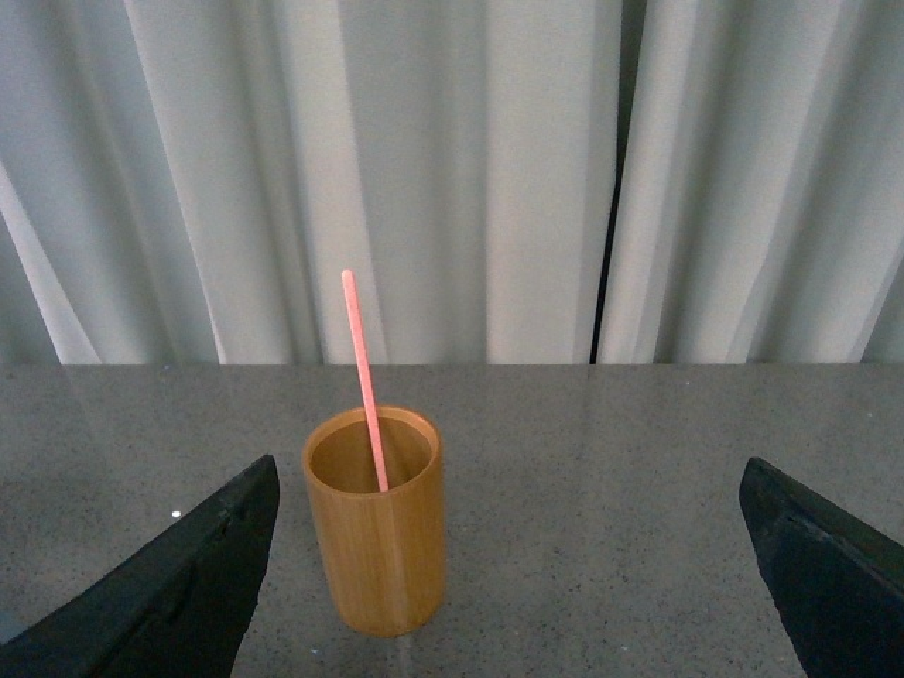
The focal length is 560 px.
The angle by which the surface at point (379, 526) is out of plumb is 1 degree.
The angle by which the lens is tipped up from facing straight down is 60 degrees.
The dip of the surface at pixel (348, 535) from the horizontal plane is 89 degrees.
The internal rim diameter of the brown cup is 7.4 centimeters.
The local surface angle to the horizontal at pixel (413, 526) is 90 degrees.
